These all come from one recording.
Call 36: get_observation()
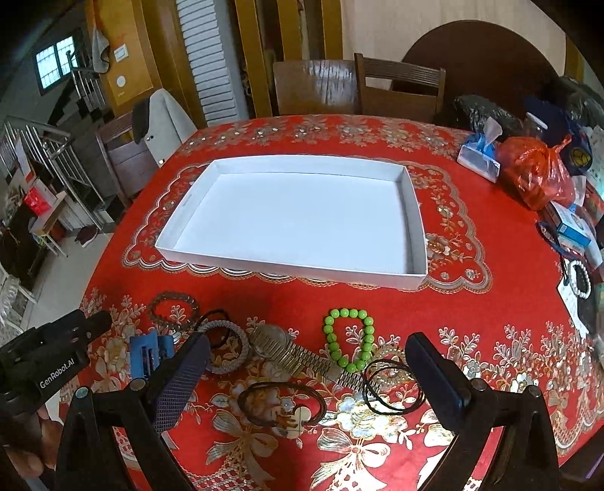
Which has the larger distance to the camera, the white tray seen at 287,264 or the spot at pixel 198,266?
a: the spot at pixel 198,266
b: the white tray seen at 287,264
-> a
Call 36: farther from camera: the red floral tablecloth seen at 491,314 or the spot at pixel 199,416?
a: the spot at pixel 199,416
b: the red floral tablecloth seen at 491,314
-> b
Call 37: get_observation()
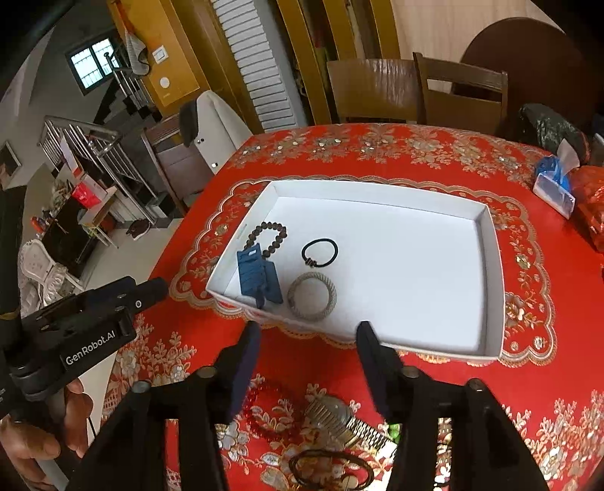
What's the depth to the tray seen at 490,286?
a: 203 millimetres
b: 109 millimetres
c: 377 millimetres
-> a
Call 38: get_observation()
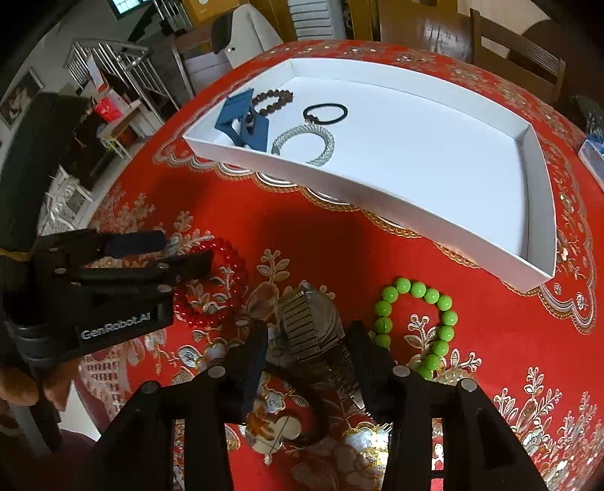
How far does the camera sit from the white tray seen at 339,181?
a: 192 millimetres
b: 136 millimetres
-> b
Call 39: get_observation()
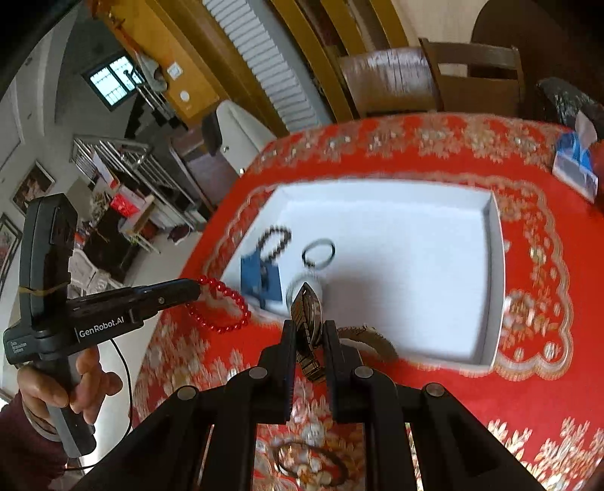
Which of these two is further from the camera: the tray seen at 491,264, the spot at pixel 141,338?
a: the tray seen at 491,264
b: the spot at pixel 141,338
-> b
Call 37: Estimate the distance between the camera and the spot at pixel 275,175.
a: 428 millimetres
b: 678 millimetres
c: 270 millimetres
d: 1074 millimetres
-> a
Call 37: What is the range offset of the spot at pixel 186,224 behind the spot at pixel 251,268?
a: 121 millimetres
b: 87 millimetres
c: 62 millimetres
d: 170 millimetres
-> d
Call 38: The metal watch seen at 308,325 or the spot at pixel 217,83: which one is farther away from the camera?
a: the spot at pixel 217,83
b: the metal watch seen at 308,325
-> a
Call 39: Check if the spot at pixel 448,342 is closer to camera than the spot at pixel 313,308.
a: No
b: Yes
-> a
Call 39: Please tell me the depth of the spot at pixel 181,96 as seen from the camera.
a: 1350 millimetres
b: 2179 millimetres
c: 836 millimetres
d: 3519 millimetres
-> c
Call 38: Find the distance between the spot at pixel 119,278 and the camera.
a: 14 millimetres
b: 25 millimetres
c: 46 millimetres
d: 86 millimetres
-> d
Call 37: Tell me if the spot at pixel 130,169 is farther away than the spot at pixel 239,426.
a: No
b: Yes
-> b
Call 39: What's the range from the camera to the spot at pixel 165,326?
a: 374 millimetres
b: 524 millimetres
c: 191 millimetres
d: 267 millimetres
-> a
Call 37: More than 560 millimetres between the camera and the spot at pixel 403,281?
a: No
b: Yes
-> a
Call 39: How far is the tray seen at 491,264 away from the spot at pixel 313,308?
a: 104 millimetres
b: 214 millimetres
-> b
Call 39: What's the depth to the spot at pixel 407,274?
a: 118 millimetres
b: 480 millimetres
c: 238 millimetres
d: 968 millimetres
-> c
